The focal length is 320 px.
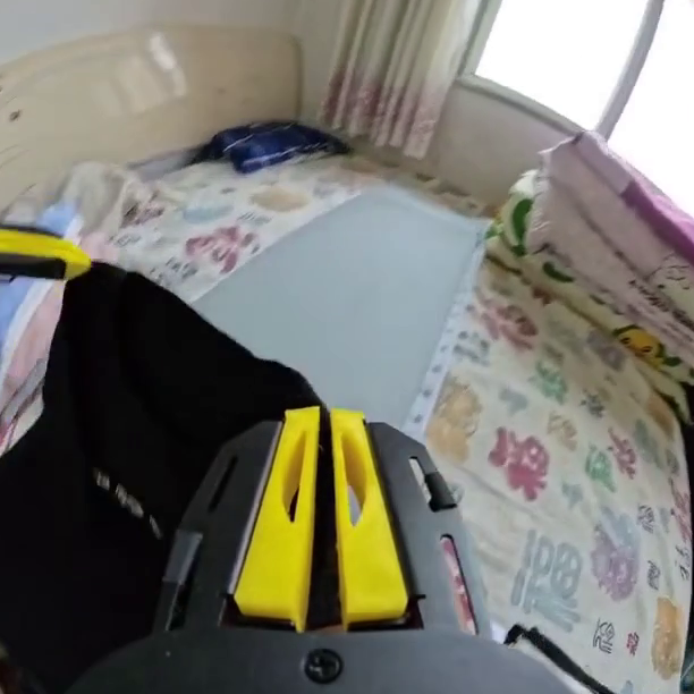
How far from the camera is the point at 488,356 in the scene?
2.452 feet

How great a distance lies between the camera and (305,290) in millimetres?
750

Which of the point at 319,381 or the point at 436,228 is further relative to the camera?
the point at 436,228

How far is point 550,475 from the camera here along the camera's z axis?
55.5 cm

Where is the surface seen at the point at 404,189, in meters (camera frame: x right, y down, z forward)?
(0.270, -0.746, 1.450)

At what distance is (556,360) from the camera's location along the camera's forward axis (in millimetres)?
819

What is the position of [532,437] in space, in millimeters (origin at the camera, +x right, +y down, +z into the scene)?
(405, 174, 611)

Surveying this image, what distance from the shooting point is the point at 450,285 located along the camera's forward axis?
912 millimetres

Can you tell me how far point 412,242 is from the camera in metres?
1.04

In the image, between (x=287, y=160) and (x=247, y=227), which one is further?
(x=287, y=160)

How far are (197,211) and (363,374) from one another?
80.3 cm

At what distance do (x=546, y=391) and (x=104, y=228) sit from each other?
129.1 centimetres

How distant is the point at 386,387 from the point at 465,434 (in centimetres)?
18.0

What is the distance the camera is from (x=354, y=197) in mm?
1235

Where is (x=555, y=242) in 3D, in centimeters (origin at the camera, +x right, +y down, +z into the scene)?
(64.5, -35.7, 88.8)

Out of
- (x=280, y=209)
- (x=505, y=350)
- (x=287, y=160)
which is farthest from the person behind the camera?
(x=287, y=160)

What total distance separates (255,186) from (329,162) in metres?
0.57

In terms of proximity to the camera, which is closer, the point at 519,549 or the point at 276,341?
the point at 519,549

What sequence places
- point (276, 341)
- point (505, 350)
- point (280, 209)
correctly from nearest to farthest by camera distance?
point (276, 341)
point (505, 350)
point (280, 209)

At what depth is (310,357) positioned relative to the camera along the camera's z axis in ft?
2.01

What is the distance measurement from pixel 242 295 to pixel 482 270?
79.5cm

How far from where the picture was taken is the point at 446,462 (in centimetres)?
53.3

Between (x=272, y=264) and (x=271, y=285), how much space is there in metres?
0.09
